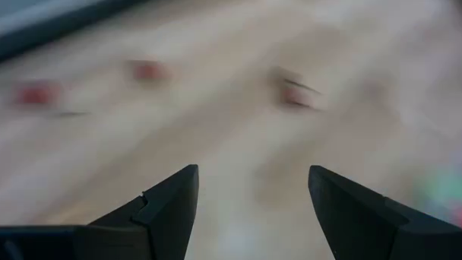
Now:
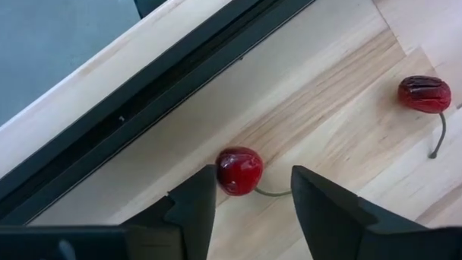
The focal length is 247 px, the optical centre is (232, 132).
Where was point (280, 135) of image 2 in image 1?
[67, 87]
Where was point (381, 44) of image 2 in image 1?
[132, 50]
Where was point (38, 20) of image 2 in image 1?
out of view
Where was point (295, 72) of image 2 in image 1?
[81, 58]
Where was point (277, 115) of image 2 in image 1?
[67, 77]
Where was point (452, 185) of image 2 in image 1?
[174, 122]
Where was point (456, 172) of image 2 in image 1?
[176, 116]
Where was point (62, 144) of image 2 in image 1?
out of view
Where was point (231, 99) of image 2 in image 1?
[40, 67]
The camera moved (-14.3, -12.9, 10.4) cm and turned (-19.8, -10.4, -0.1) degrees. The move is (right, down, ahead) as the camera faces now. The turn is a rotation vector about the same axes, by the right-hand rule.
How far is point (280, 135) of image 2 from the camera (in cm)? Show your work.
In image 1: (67, 87)
Lens distortion: small
Without the rotation = (67, 87) rotated by (19.8, 10.4, 0.1) degrees = (110, -1)
Parallax in x = 110 − 280 = -170 px
Pixels from centre = 110 − 232 = -122 px
Depth = (focal length × move right − pixels from centre × move ahead) ÷ parallax = (247 × (-14.3) − (-122) × 10.4) ÷ (-170) = (-3532.1 − (-1268.8)) ÷ (-170) = -2263.3 ÷ (-170) = 13.3 cm
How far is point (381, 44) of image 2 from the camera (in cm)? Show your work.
In image 1: (132, 50)
Lens distortion: small
Without the rotation = (132, 50) rotated by (19.8, 10.4, 0.1) degrees = (168, -53)
Parallax in x = 168 − 381 = -213 px
Pixels from centre = 168 − 232 = -64 px
Depth = (focal length × move right − pixels from centre × move ahead) ÷ parallax = (247 × (-14.3) − (-64) × 10.4) ÷ (-213) = (-3532.1 − (-665.6)) ÷ (-213) = -2866.5 ÷ (-213) = 13.5 cm
